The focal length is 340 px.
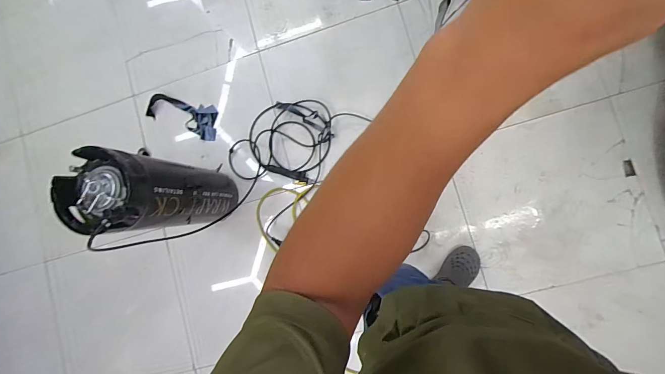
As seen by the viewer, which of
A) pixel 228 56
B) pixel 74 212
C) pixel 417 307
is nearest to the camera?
pixel 417 307

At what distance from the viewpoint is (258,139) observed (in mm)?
1336

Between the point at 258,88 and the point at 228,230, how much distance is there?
68.3 centimetres

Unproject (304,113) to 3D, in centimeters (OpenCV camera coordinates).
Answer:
(-11.4, -30.0, 136.0)

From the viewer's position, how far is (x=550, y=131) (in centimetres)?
125.9

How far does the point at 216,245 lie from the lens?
5.325 feet

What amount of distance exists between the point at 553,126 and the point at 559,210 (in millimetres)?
315

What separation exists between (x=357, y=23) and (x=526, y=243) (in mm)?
1118

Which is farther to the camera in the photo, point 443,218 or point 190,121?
point 190,121

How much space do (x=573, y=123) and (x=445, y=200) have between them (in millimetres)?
548

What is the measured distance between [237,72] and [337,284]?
1430mm

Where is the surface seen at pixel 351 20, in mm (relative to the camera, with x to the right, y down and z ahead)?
(82, -710, 1427)

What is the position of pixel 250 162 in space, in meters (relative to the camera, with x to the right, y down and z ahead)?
(-0.349, -0.103, 1.421)

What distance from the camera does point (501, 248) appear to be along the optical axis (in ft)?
4.195

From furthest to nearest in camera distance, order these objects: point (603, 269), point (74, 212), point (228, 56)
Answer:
point (228, 56) > point (603, 269) > point (74, 212)

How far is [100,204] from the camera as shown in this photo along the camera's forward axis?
88.4 centimetres

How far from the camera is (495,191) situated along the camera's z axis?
4.192 ft

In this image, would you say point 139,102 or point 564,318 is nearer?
point 564,318

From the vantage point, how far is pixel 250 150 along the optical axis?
1413 millimetres

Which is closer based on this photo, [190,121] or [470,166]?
[470,166]

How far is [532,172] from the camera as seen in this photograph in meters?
1.267

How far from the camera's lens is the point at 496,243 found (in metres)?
1.280

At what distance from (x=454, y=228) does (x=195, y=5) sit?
208.6 cm
